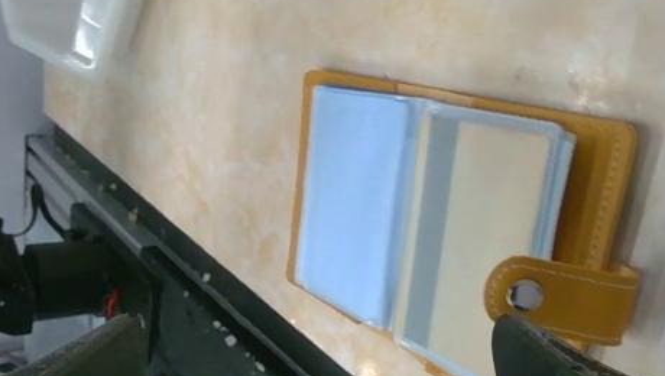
Looking at this photo, what's the depth of the spot at x=195, y=42? 39.6 cm
Looking at this photo, what's the depth of the spot at x=378, y=210? 25.4 cm
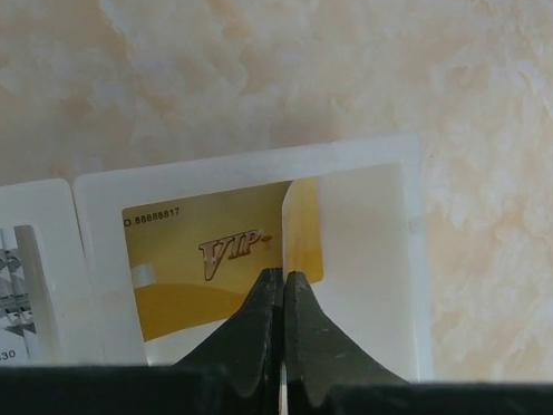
Looking at this photo, what's the depth of the spot at x=206, y=280? 19.4 cm
Looking at this photo, what's the depth of the spot at x=318, y=102? 24.9 cm
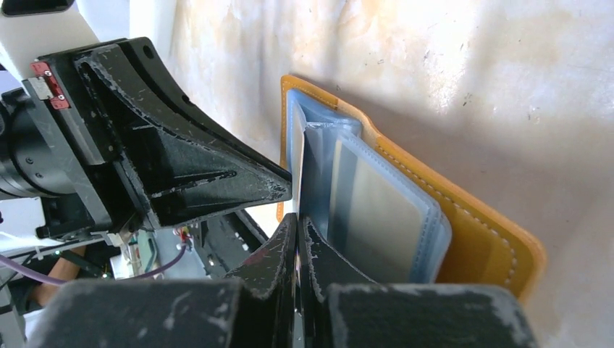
Looking at this photo, what's the depth of the spot at x=582, y=97? 8.1 cm
Looking at this photo, what's the depth of the spot at x=554, y=68? 8.5 cm
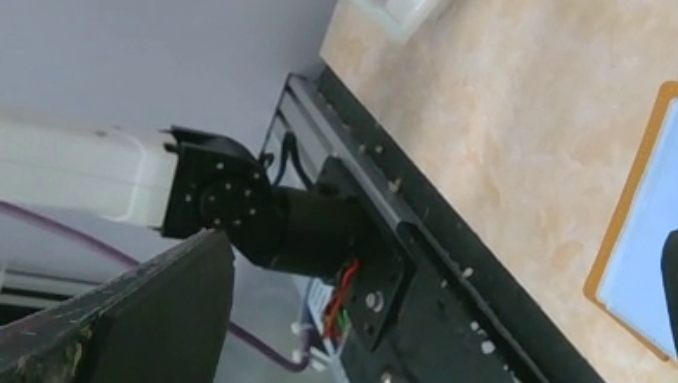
Looking at this photo, what's the depth of the spot at x=586, y=347? 33.1 cm
Looking at this photo, what's the depth of the spot at x=566, y=316? 34.8 cm
